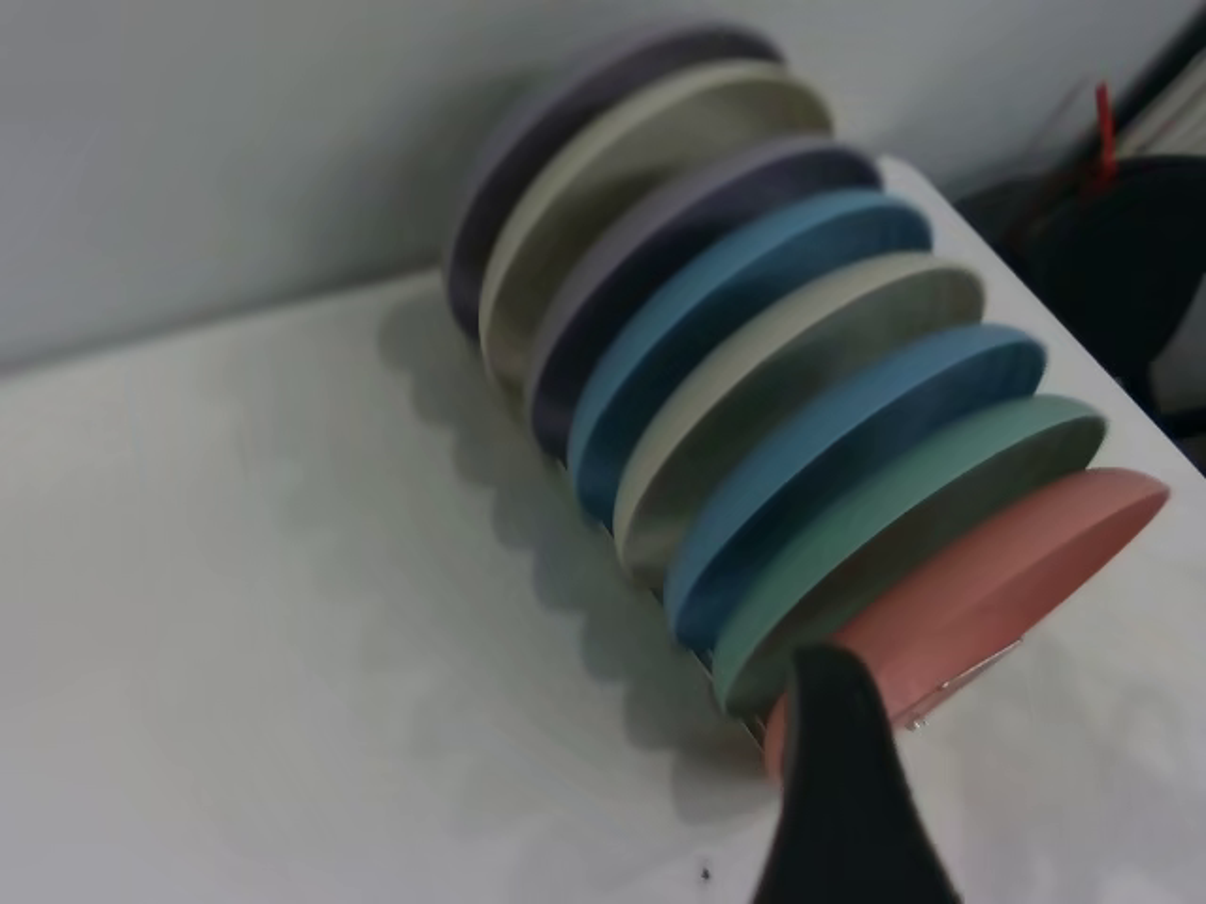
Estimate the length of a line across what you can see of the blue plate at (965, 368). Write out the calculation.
True span ~ 16.8 cm
Opposite edges: (666, 599), (1008, 328)
Span in the image = sqrt((1008 - 666)**2 + (599 - 328)**2) = 436 px
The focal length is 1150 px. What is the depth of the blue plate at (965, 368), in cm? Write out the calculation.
Depth = focal length * true span / span in the image = 1150 * 16.8 / 436 = 44.3 cm
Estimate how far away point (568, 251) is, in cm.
48.9
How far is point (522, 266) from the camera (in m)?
0.485
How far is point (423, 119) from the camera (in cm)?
52.2
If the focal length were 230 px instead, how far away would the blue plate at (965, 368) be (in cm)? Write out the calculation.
Depth = focal length * true span / span in the image = 230 * 16.8 / 436 = 8.9 cm
